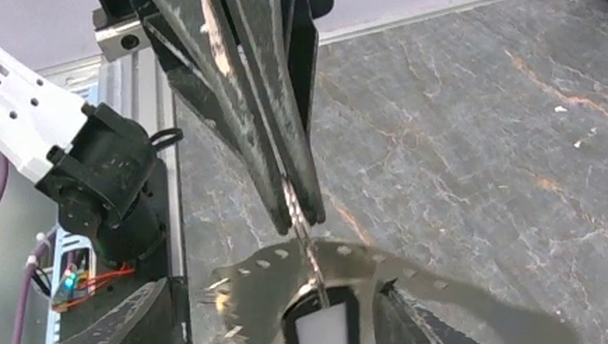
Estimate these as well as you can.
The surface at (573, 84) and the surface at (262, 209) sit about 33.4cm from each other.
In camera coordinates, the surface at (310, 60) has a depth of 19.4cm.
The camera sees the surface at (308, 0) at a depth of 20.1cm.
